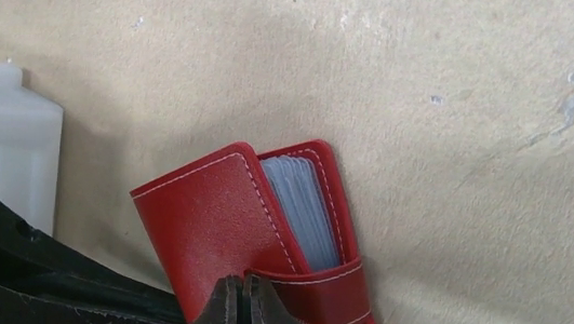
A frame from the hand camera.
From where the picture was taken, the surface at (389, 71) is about 14.7cm away.
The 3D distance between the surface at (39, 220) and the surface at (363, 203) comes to 14.2cm.
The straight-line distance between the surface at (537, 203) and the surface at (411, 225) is 3.6cm.
